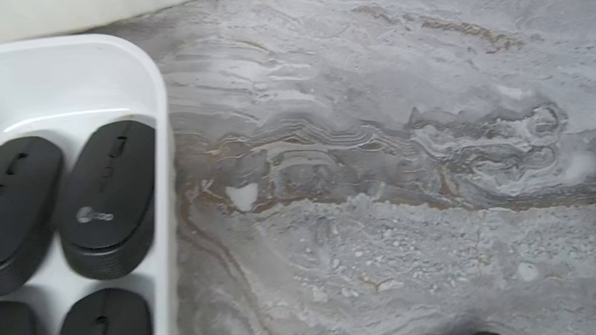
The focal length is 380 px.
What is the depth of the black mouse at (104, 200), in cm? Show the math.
True size: about 9.4 cm
Edge pixels: (103, 279), (106, 124)
Size in the image = sqrt((106 - 103)^2 + (279 - 124)^2) = 155 px
Distance = focal length * true size / size in the image = 380 * 9.4 / 155 = 23.0 cm
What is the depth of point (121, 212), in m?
0.224
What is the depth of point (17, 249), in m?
0.221
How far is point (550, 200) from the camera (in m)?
0.246
